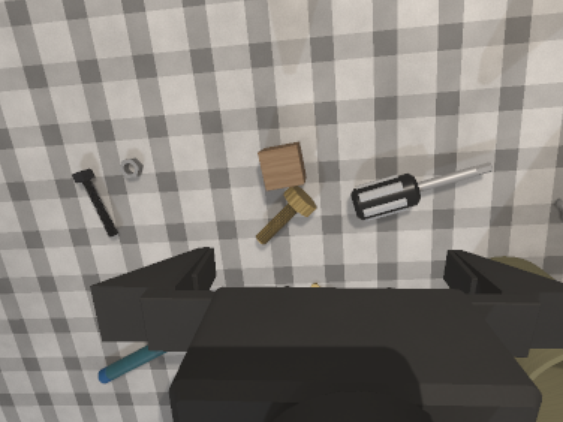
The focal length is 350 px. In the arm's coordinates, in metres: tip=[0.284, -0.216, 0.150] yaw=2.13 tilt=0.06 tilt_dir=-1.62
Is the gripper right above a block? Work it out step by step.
Block: at (282, 166)
Spot straight below the gripper: (328, 209)
Offset right in the image ≈ -0.031 m
Offset up in the image ≈ 0.036 m
Image right, in the arm's axes = (cos(yaw), sin(yaw)) = (cos(2.13), sin(2.13)) = (-0.531, 0.848)
Image up, in the arm's axes = (-sin(yaw), cos(yaw)) = (-0.848, -0.531)
Move = offset right * image right + offset up * image up = -0.031 * (-0.531, 0.848) + 0.036 * (-0.848, -0.531) = (-0.014, -0.045) m
New position = tip + move = (0.284, -0.216) + (-0.014, -0.045) = (0.270, -0.261) m
Distance to move = sqrt((-0.014)^2 + (-0.045)^2) = 0.047 m
Lined up (within 0.02 m)? 0.047 >= 0.02, so no
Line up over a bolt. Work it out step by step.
Bolt: at (294, 205)
Spot straight below the gripper: (328, 209)
Offset right in the image ≈ -0.023 m
Offset up in the image ≈ 0.010 m
Image right, in the arm's axes = (cos(yaw), sin(yaw)) = (cos(2.13), sin(2.13)) = (-0.531, 0.848)
Image up, in the arm's axes = (-sin(yaw), cos(yaw)) = (-0.848, -0.531)
Move = offset right * image right + offset up * image up = -0.023 * (-0.531, 0.848) + 0.010 * (-0.848, -0.531) = (0.004, -0.025) m
New position = tip + move = (0.284, -0.216) + (0.004, -0.025) = (0.288, -0.241) m
Distance to move = sqrt(0.004^2 + (-0.025)^2) = 0.025 m
Lined up already (within 0.02 m)? 0.025 >= 0.02, so no
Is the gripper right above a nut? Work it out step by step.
Nut: at (128, 171)
Spot straight below the gripper: (328, 209)
Offset right in the image ≈ -0.146 m
Offset up in the image ≈ 0.027 m
Image right, in the arm's axes = (cos(yaw), sin(yaw)) = (cos(2.13), sin(2.13)) = (-0.531, 0.848)
Image up, in the arm's axes = (-sin(yaw), cos(yaw)) = (-0.848, -0.531)
Move = offset right * image right + offset up * image up = -0.146 * (-0.531, 0.848) + 0.027 * (-0.848, -0.531) = (0.055, -0.138) m
New position = tip + move = (0.284, -0.216) + (0.055, -0.138) = (0.339, -0.354) m
Distance to move = sqrt(0.055^2 + (-0.138)^2) = 0.149 m
Lined up (within 0.02 m)? 0.149 >= 0.02, so no
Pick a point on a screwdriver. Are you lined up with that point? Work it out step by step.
Screwdriver: at (403, 192)
Spot straight below the gripper: (328, 209)
Offset right in the image ≈ 0.047 m
Offset up in the image ≈ 0.020 m
Image right, in the arm's axes = (cos(yaw), sin(yaw)) = (cos(2.13), sin(2.13)) = (-0.531, 0.848)
Image up, in the arm's axes = (-sin(yaw), cos(yaw)) = (-0.848, -0.531)
Move = offset right * image right + offset up * image up = 0.047 * (-0.531, 0.848) + 0.020 * (-0.848, -0.531) = (-0.042, 0.029) m
New position = tip + move = (0.284, -0.216) + (-0.042, 0.029) = (0.242, -0.187) m
Distance to move = sqrt((-0.042)^2 + 0.029^2) = 0.051 m
Lined up (within 0.02 m)? 0.051 >= 0.02, so no
